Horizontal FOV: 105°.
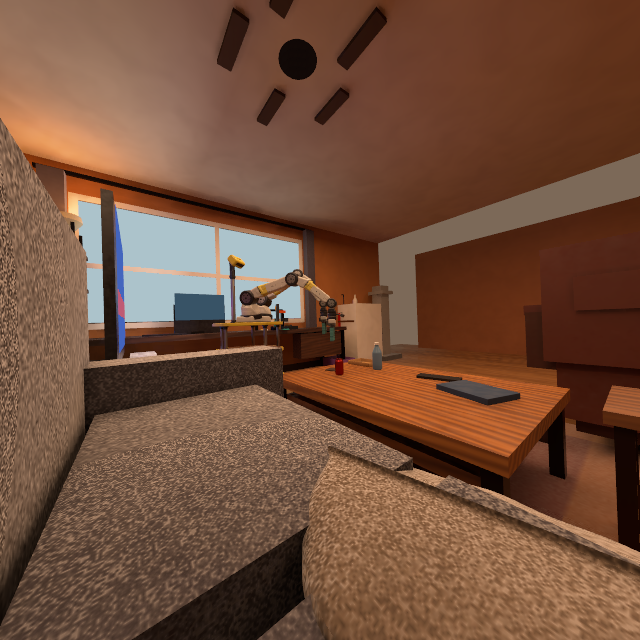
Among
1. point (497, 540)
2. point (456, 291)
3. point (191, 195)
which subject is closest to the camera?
point (497, 540)

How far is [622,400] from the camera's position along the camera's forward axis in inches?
32.95

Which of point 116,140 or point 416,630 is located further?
point 116,140

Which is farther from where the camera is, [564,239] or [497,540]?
[564,239]

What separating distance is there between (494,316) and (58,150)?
7786 mm

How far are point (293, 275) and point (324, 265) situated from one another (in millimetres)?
3339

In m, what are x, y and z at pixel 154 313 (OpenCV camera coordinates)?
(-2.187, -0.086, 3.227)

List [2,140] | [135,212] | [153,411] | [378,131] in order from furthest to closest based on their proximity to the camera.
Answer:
[135,212], [378,131], [153,411], [2,140]

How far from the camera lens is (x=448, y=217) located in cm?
464.5

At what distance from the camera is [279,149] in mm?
2670

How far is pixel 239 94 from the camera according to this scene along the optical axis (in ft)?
6.611

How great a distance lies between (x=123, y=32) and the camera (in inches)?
61.64

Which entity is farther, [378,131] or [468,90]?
[378,131]

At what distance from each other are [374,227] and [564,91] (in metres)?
3.092

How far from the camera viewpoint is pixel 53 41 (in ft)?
5.255

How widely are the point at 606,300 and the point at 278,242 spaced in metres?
4.018

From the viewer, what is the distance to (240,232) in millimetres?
3954

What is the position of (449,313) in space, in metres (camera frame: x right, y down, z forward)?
(3.502, -0.176, 6.603)

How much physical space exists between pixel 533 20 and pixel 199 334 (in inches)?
148.54

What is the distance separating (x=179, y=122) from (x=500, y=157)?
11.608 feet

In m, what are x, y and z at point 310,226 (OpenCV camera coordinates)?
(-0.188, -1.854, 4.842)

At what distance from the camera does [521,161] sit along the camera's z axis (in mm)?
3022

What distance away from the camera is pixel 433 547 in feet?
0.761
